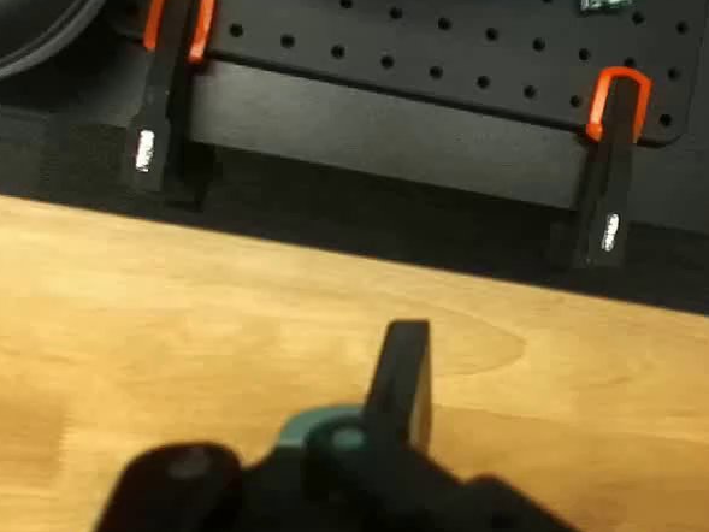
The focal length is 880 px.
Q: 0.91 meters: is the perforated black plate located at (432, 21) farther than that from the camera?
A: No
